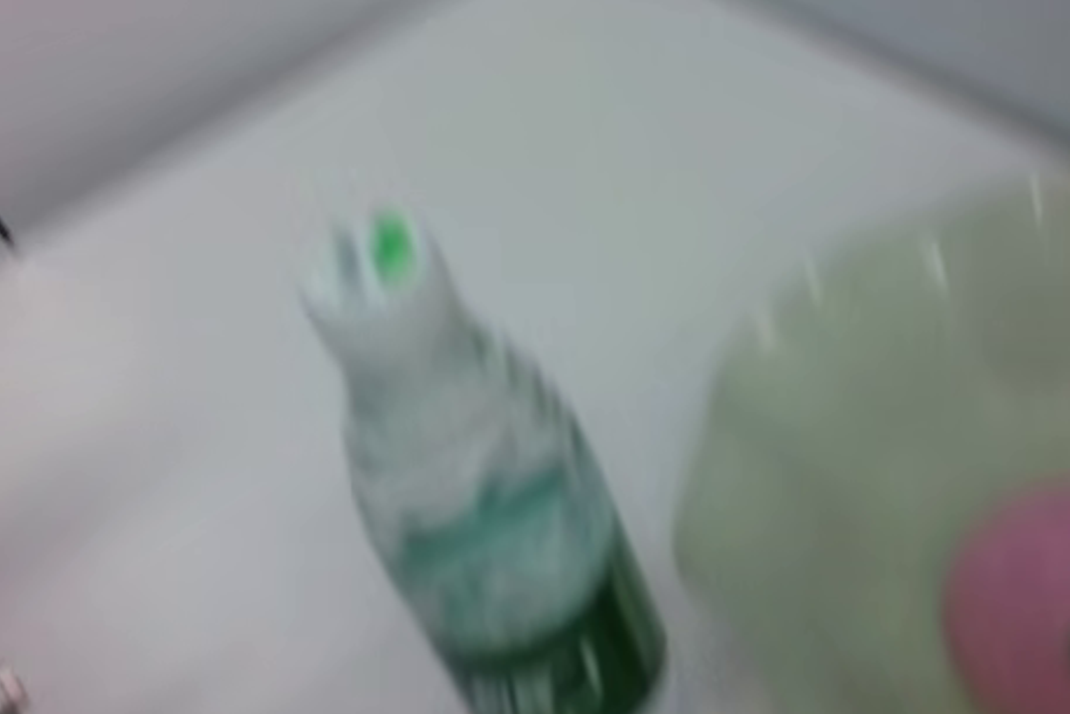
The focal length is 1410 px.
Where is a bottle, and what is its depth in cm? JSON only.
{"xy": [485, 504], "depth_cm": 33.0}
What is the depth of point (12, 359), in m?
0.65
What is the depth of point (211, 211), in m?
0.69
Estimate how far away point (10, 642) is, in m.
0.52
